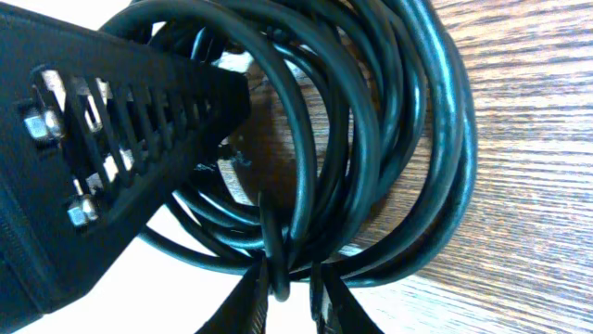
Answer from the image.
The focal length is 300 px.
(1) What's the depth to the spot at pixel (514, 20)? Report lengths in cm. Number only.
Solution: 7.4
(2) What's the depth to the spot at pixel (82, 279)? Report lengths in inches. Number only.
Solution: 2.6
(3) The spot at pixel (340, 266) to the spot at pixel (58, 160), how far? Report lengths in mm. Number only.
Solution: 81
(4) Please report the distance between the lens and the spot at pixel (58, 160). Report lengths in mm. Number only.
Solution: 58
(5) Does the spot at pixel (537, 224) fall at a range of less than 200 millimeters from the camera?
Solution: Yes
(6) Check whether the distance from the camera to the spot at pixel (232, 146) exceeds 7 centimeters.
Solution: Yes
